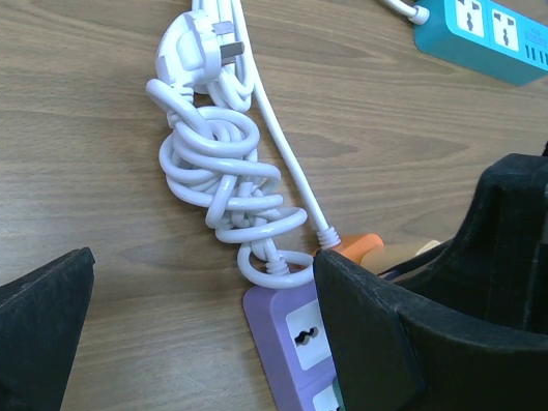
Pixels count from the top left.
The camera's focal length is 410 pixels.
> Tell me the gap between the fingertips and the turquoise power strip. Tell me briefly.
The turquoise power strip is located 33.8 cm from the end effector's fingertips.
